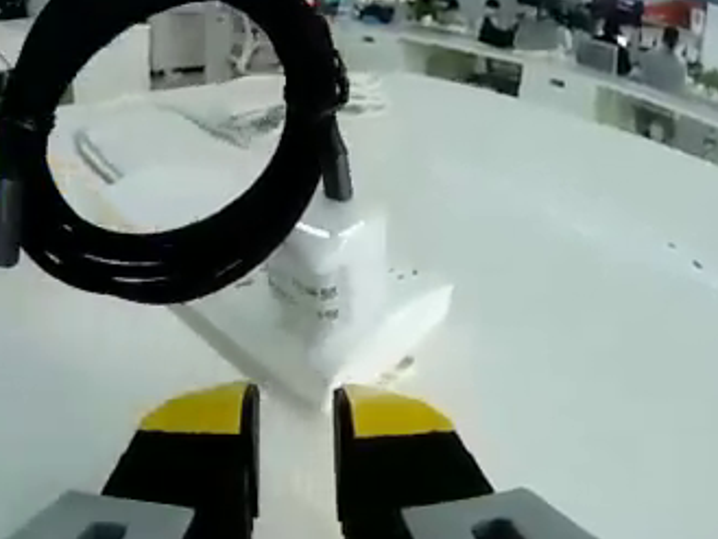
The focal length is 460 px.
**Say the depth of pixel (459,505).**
2.7 in.

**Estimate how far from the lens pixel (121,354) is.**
7.2 in.

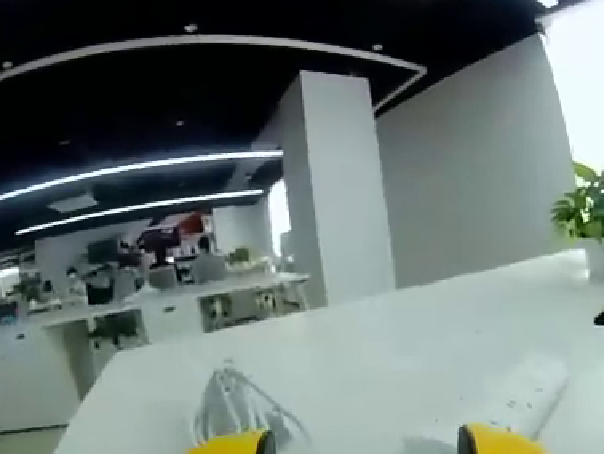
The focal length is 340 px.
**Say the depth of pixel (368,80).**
148.6 in.

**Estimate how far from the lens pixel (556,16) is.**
76.6 in.

